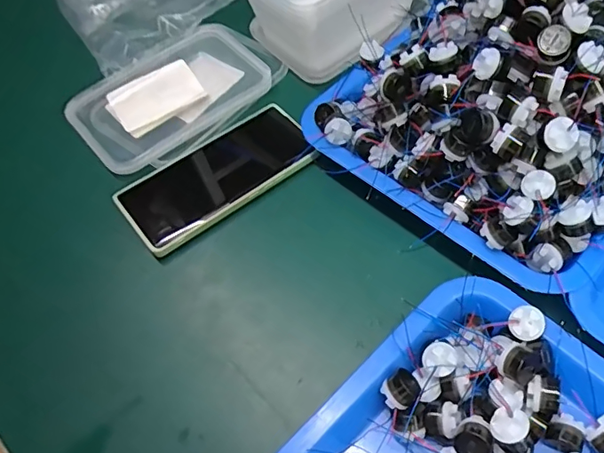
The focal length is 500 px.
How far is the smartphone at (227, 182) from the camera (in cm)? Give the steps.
Opposite edges: (132, 228), (299, 125)
Physical size across the line of sight ≈ 16.5 cm
Size in pixels = √((299 - 132)² + (228 - 125)²) = 196 px
Distance from the camera = focal length · physical size / size in pixels = 500 · 16.5 / 196 = 42.1 cm
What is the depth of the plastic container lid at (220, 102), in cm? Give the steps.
Opposite edges: (88, 147), (262, 49)
Physical size across the line of sight ≈ 18.9 cm
Size in pixels = √((262 - 88)² + (147 - 49)²) = 200 px
Distance from the camera = focal length · physical size / size in pixels = 500 · 18.9 / 200 = 47.2 cm
